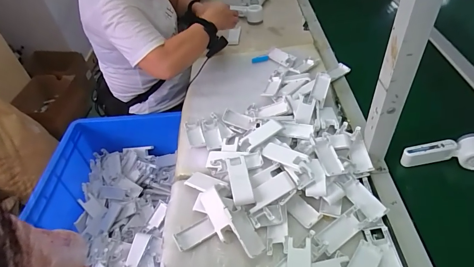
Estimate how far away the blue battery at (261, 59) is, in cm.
94.5
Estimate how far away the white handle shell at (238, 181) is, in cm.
60.0
